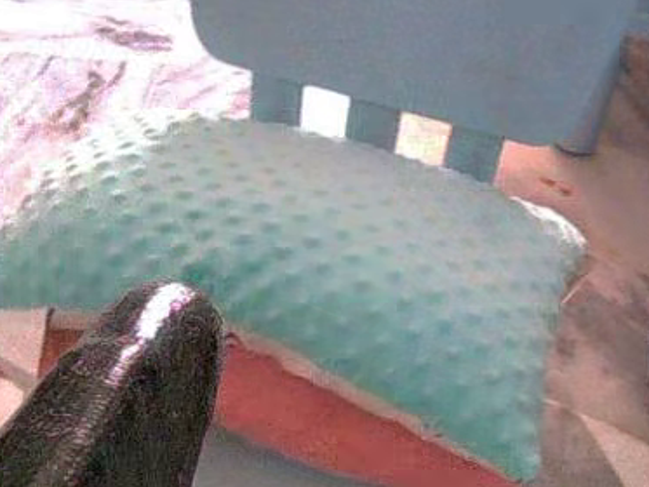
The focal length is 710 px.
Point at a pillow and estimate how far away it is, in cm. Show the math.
Location: (289, 249)
Endpoints: (38, 193), (550, 346)
Span in pixels = sqrt((550 - 38)^2 + (346 - 193)^2) = 534 px
True span ≈ 36.9 cm
Distance = focal length * true span / span in pixels = 710 * 36.9 / 534 = 49.1 cm
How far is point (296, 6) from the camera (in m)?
0.58
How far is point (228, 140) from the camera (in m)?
0.55
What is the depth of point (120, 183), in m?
0.49
